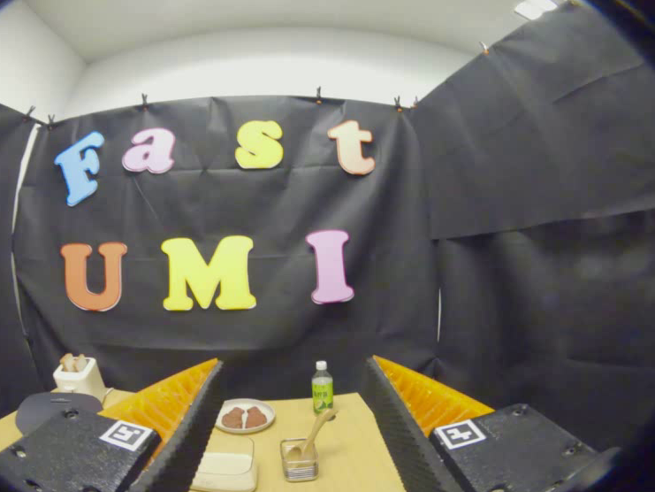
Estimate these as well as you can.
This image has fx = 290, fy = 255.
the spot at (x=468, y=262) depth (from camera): 99 cm
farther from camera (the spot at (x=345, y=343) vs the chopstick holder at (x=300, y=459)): The spot at (x=345, y=343)
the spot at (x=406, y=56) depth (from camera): 168 cm
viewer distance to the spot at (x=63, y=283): 75 cm
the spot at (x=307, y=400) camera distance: 84 cm
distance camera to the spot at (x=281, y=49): 153 cm
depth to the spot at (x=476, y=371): 86 cm
